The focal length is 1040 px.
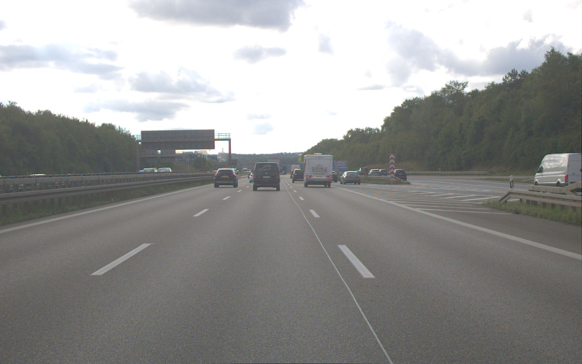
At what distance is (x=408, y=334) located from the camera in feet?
31.6

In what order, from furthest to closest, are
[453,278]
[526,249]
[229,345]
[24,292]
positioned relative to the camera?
[526,249]
[453,278]
[24,292]
[229,345]

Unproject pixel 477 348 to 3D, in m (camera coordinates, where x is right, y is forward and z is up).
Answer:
(1.62, 8.92, -1.45)

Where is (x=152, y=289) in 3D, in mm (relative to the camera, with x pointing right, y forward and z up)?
(-1712, 12989, -1376)

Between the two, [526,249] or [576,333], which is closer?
[576,333]

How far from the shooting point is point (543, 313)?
36.4ft

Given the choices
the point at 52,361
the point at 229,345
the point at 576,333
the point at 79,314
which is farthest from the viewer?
the point at 79,314

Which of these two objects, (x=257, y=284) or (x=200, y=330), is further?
(x=257, y=284)

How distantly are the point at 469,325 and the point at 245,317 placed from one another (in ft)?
7.35

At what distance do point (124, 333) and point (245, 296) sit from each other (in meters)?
2.91

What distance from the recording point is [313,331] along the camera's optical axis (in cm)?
975

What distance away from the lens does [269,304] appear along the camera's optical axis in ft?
38.4

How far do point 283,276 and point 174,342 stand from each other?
551 centimetres

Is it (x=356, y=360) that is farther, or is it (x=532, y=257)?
(x=532, y=257)

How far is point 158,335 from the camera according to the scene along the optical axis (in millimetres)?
9389

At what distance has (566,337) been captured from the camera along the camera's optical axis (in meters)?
9.44

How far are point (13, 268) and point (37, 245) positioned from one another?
421 cm

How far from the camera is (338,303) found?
11814 millimetres

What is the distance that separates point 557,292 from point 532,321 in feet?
8.67

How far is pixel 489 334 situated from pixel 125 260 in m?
8.41

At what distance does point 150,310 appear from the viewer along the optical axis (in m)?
11.1

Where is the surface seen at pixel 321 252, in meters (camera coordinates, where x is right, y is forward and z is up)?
(0.59, 18.85, -1.33)

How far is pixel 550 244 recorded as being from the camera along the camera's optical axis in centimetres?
2085
